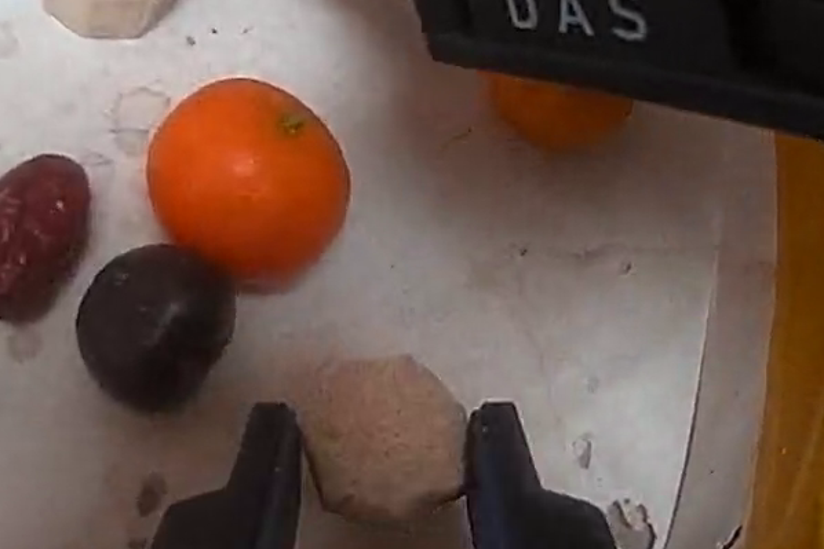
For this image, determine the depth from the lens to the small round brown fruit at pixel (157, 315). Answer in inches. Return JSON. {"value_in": 4.9}
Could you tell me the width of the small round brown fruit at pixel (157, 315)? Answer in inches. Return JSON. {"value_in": 0.9}
